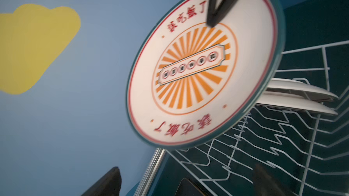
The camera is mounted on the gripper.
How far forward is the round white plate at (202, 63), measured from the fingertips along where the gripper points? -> Approx. 9.3 cm.
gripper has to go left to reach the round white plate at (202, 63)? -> no
